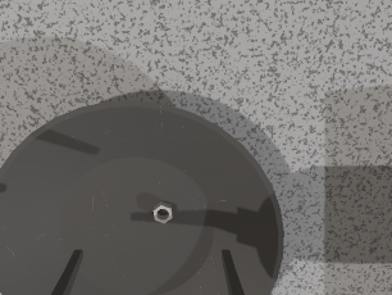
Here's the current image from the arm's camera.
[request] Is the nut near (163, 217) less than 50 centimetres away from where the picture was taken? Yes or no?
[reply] Yes.
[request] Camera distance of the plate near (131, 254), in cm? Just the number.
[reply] 22.6
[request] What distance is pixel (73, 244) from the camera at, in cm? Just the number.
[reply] 22.2
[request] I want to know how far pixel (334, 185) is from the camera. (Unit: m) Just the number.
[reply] 0.225
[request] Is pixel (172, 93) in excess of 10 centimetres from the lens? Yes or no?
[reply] Yes.
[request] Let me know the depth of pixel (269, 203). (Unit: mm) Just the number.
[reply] 202
